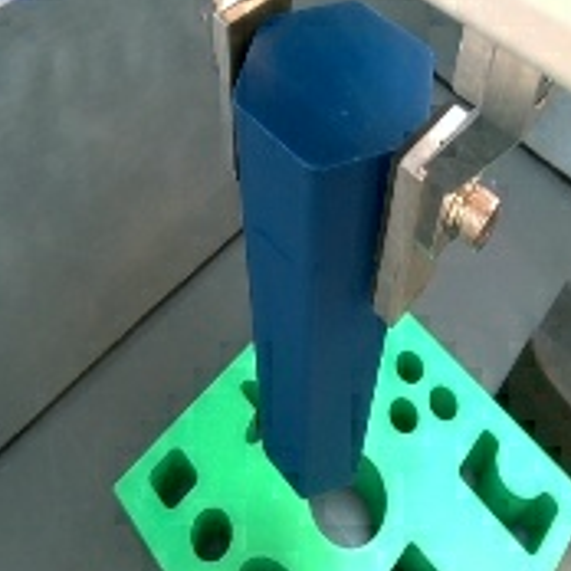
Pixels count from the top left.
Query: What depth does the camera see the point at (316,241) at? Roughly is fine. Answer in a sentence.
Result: The point at (316,241) has a depth from the camera of 5 inches.
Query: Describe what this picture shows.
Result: A gripper with metal jaws holds a dark blue prism-shaped peg above a bright green board with variously shaped holes, on a dark grey surface.
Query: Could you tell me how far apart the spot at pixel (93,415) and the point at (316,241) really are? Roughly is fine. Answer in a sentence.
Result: distance from the spot at pixel (93,415) to the point at (316,241) is roughly 13 inches
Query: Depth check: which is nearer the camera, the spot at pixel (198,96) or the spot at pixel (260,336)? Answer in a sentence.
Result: Of the spot at pixel (198,96) and the spot at pixel (260,336), the lower depth value goes to the spot at pixel (260,336).
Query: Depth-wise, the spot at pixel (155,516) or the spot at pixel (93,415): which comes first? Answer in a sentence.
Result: Checking the spot at pixel (155,516) against the spot at pixel (93,415), the one with less depth is the spot at pixel (155,516).
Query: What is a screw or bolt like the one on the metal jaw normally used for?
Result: It is normally used to fasten parts together.
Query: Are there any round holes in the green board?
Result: Yes, the green board has several round holes.
